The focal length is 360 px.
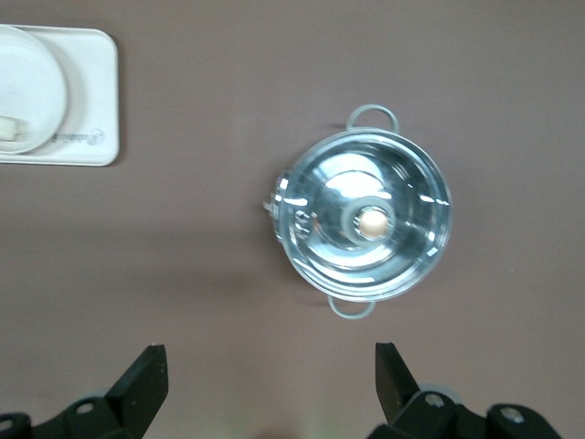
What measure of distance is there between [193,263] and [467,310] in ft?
1.660

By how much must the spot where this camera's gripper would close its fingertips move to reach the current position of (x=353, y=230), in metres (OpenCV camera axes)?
(0.085, -0.047, 0.287)

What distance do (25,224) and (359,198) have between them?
586mm

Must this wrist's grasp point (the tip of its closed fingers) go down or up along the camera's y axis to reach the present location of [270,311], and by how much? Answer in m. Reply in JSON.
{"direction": "down", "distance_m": 0.105}

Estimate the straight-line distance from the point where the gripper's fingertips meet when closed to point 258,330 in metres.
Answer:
0.507

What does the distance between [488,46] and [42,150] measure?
0.777 m

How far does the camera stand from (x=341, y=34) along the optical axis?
583mm

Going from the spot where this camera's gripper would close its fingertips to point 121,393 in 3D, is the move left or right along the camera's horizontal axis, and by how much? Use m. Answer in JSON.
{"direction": "left", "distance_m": 0.046}

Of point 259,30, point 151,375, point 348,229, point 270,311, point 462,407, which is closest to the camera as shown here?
point 462,407

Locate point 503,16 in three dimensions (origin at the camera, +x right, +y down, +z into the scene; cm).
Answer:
(34.6, -34.0, 58.1)

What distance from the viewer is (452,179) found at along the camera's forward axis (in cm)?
61.5

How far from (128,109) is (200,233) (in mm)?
243

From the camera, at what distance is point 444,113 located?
0.601m

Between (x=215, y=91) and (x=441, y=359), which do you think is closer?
(x=215, y=91)

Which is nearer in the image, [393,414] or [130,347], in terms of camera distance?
[393,414]

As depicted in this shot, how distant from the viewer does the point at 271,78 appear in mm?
592

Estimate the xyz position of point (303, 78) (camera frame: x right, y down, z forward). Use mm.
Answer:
(14, -240, 592)

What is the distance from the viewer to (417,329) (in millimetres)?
649

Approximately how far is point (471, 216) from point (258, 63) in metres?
0.453

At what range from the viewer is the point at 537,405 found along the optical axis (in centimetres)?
66.9

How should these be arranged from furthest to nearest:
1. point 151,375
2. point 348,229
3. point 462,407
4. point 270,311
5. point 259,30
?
point 270,311 > point 259,30 > point 348,229 > point 151,375 > point 462,407

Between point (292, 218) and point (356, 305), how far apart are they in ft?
0.752

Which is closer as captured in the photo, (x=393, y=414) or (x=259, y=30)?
(x=393, y=414)

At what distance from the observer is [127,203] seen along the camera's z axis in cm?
61.7

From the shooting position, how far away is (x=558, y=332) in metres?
0.651

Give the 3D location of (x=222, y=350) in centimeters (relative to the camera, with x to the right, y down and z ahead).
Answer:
(-13.3, 24.0, 65.2)

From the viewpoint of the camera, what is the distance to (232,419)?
0.670 metres
